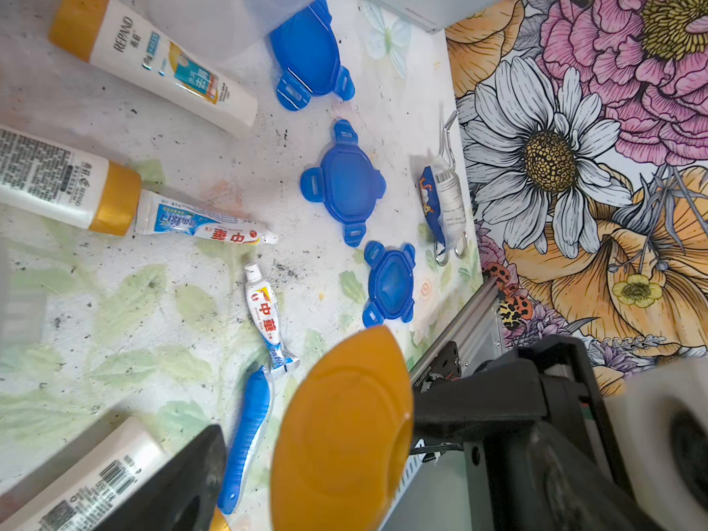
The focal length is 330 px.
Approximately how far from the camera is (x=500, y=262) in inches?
25.98

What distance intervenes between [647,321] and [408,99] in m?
0.535

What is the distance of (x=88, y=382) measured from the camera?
0.223m

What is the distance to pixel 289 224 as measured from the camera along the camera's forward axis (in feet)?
1.051

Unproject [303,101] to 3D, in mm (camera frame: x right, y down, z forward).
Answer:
(-47, -149, 323)

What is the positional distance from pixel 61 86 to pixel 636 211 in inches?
26.74

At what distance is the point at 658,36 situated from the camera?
1.308ft

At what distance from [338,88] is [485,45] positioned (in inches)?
13.59

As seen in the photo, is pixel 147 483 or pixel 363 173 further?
pixel 363 173

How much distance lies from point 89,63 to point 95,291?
134 millimetres

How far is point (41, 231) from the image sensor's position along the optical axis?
0.206 metres

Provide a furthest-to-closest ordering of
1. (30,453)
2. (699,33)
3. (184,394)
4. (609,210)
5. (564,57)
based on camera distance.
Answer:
1. (609,210)
2. (564,57)
3. (699,33)
4. (184,394)
5. (30,453)

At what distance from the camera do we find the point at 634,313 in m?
0.539

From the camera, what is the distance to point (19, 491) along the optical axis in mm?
205

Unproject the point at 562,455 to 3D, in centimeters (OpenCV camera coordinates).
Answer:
(4.8, 4.1, 7.3)

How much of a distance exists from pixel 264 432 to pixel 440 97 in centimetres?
49.1

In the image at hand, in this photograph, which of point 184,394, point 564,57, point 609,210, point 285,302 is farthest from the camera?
point 609,210

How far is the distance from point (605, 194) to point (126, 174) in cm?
62.4

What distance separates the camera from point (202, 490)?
79 mm

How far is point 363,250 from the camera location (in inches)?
15.43

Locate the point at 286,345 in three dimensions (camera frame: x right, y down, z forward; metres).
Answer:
(-0.063, 0.071, 0.322)

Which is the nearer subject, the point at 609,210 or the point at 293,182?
the point at 293,182

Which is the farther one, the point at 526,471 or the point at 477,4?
the point at 477,4
